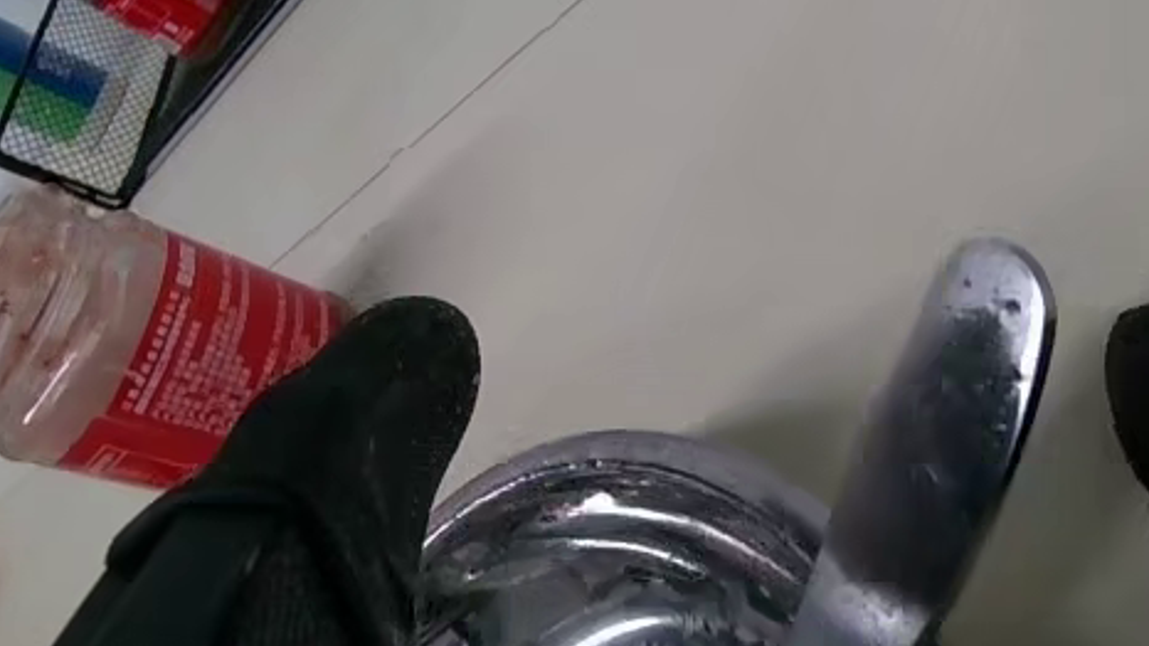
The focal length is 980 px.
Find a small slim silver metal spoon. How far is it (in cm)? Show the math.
Position in the image: (943, 437)
Endpoints: (826, 535), (960, 585)
Size in the image = sqrt((960 - 826)^2 + (585 - 535)^2) = 143 px
True size ≈ 1.2 cm
Depth = focal length * true size / size in the image = 980 * 1.2 / 143 = 8.2 cm
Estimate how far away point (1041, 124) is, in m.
0.130
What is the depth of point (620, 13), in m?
0.225
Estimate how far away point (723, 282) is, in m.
0.162
